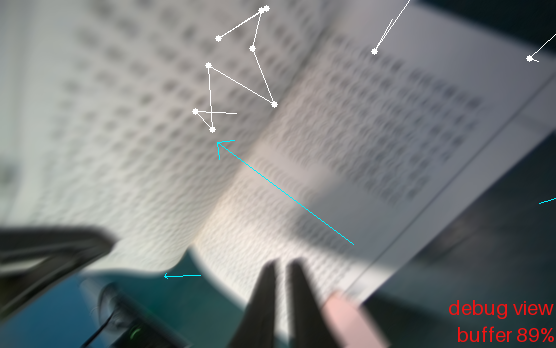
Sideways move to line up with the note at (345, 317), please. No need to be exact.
The side offset from the fingertips to the note at (345, 317) works out to 4 cm to the right.
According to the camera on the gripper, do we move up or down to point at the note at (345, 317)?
In the gripper's camera frame, the direction toward the note at (345, 317) is down.
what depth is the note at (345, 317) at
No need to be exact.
The range from the camera to the note at (345, 317) is 11 cm.
